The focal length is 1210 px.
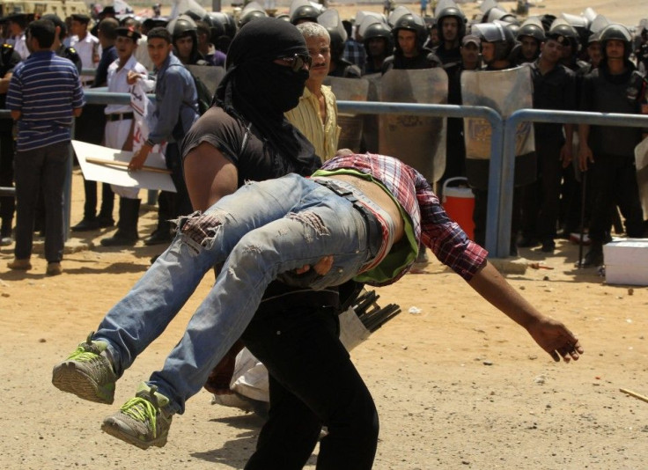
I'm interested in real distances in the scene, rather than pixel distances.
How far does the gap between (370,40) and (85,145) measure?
396cm

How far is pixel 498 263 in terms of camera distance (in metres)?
9.48

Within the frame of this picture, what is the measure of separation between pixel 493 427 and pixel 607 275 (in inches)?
154

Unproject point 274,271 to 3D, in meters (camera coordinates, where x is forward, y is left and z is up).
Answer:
(3.22, 0.13, -0.10)

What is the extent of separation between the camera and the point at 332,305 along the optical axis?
3.78 m

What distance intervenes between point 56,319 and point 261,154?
4374mm

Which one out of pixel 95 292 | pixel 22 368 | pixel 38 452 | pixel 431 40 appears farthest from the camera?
pixel 431 40

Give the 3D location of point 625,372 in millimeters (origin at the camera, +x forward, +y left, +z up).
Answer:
(6758, -1690, -772)

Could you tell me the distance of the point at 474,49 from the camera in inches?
441

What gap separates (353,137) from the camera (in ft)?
32.9

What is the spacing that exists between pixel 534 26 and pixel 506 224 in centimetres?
311

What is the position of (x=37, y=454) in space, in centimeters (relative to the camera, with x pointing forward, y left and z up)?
(515, 122, -94)

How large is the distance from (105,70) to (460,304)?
4811 millimetres

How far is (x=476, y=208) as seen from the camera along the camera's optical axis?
10.2 metres

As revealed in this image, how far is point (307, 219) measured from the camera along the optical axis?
327cm

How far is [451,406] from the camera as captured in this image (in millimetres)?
5992

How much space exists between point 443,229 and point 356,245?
66 cm

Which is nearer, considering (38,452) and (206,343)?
(206,343)

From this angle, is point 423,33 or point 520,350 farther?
point 423,33

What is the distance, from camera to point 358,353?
711cm

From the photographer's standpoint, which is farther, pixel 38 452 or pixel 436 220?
pixel 38 452

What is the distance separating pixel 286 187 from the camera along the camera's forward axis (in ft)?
11.3

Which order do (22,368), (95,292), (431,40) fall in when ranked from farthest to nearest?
1. (431,40)
2. (95,292)
3. (22,368)
